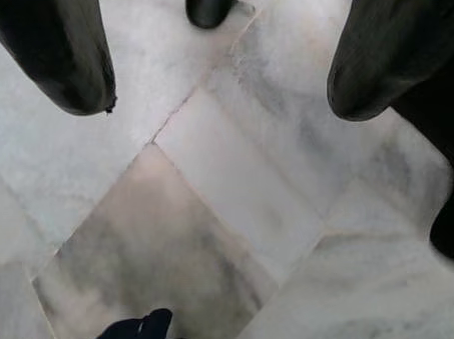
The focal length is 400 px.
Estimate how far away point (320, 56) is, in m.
0.62
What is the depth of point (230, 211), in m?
0.62
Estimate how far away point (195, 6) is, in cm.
56.8
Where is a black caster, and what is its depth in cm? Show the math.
Pixel: (208, 4)
Edges: (186, 3), (231, 8)
Apparent size = √((231 − 186)² + (8 − 3)²) = 45 px
Actual size ≈ 6.5 cm
Depth = focal length × actual size / apparent size = 400 × 6.5 / 45 = 57.8 cm
